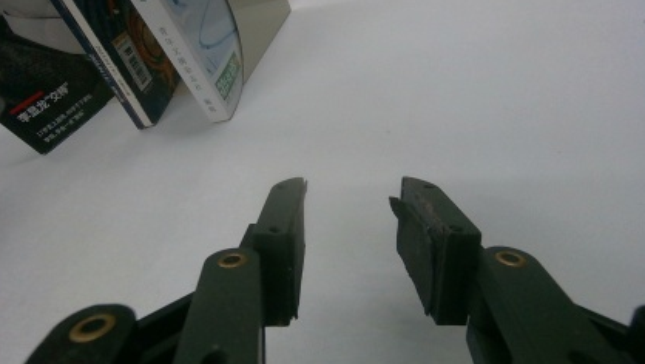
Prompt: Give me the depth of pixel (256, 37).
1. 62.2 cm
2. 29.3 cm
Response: 2. 29.3 cm

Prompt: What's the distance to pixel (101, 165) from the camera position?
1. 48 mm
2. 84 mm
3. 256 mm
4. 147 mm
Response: 3. 256 mm

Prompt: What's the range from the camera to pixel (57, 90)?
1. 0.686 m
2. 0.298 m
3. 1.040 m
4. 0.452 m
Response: 2. 0.298 m

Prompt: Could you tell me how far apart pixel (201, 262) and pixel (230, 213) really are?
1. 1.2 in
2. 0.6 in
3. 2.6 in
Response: 1. 1.2 in

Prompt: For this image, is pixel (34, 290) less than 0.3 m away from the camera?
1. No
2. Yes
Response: 2. Yes

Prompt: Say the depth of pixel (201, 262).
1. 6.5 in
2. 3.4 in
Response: 1. 6.5 in

